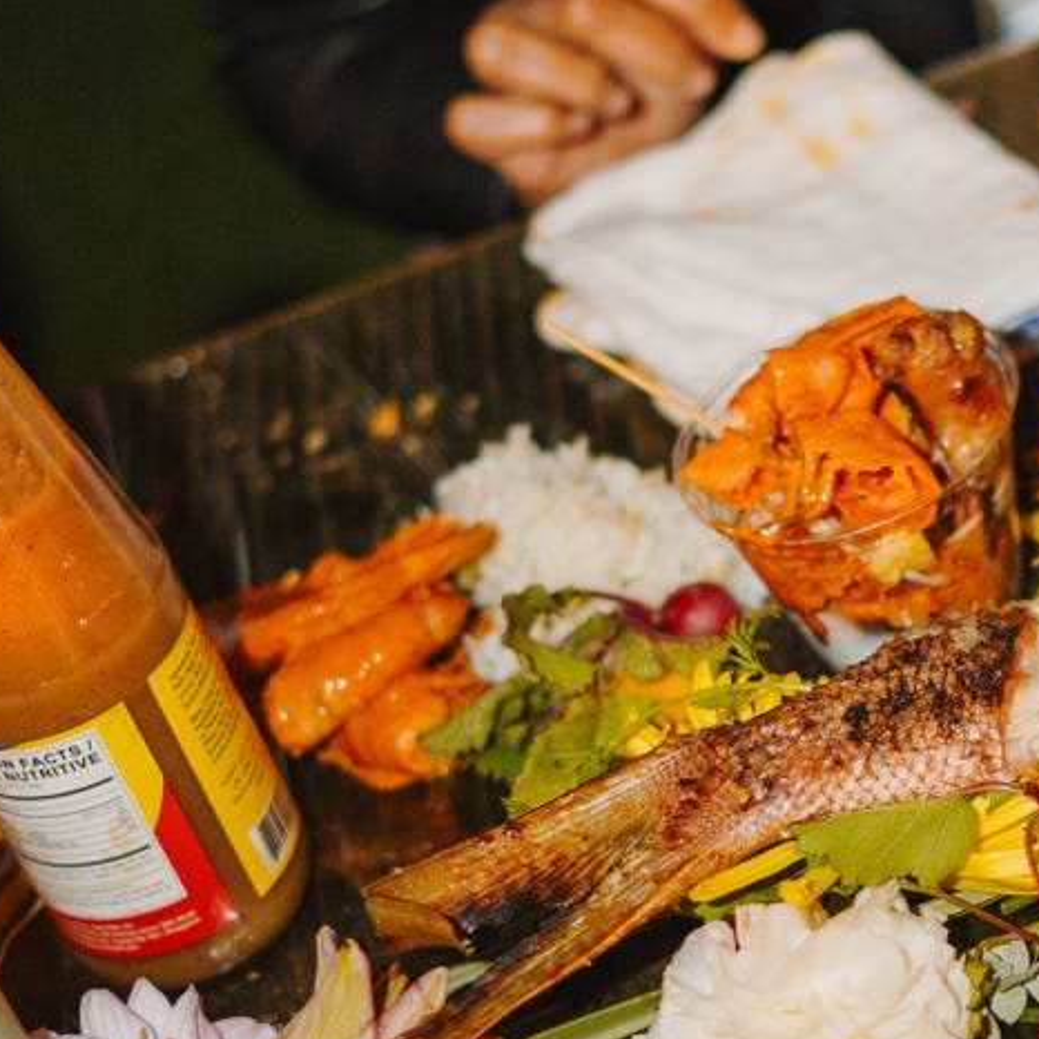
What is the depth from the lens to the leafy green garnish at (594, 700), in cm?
72.2
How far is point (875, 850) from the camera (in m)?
0.652
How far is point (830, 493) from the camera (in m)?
0.695
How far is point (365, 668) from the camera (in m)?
0.765
